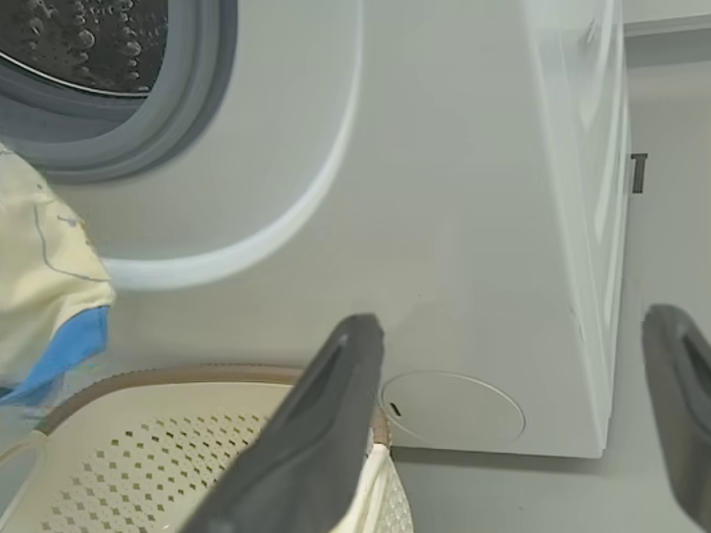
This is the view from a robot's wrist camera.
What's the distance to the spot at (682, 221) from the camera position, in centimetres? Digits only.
64.3

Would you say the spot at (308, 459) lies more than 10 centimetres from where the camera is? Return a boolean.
False

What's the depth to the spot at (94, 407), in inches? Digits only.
21.6

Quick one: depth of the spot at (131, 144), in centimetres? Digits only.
41.0

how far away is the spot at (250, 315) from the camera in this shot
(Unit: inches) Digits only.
18.4

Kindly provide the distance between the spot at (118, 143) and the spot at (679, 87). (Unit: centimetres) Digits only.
71.6

